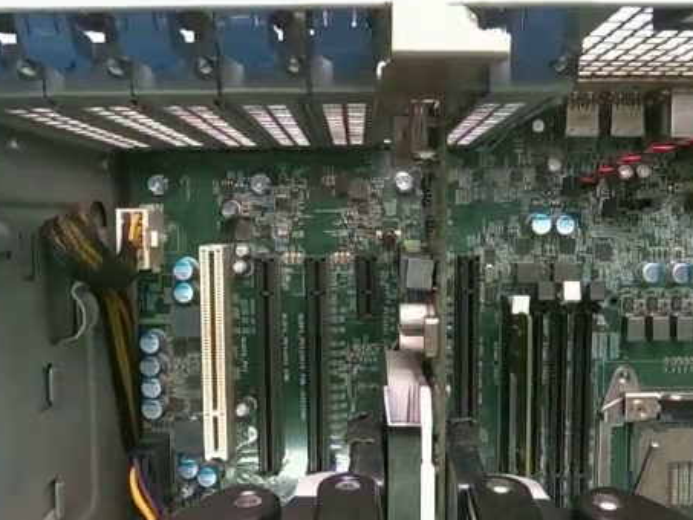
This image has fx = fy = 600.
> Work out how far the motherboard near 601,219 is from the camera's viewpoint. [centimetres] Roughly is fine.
Around 25 cm.
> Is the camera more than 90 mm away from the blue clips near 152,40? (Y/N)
Y.
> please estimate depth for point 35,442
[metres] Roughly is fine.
Around 0.19 m.
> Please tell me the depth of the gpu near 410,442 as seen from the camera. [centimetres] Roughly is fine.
Around 14 cm.
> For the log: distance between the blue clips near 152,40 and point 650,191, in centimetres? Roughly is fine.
Around 20 cm.
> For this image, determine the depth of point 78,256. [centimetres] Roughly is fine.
Around 18 cm.
